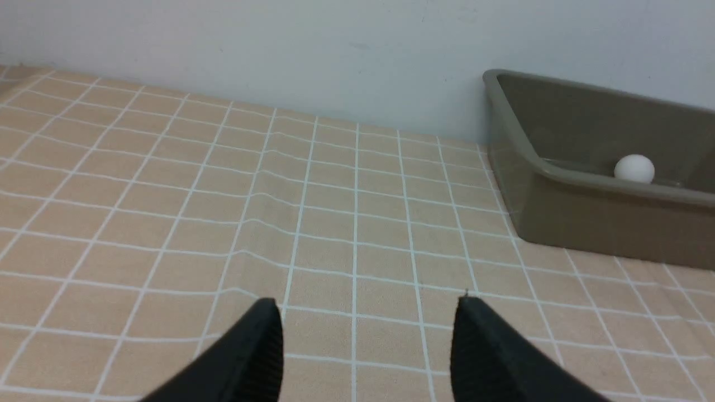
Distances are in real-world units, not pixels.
Straight-line distance, the spot at pixel column 566, row 158 to the spot at pixel column 82, row 359: 530 millimeters.
Straight-line distance, the spot at pixel column 491, row 63 to the spot at pixel column 286, row 270: 345 millimeters.
Straight-line distance, the spot at pixel column 524, row 44 to the spot at pixel column 254, row 364: 542 millimeters.
The spot at pixel column 254, row 364 has a depth from the camera of 88 millimeters.
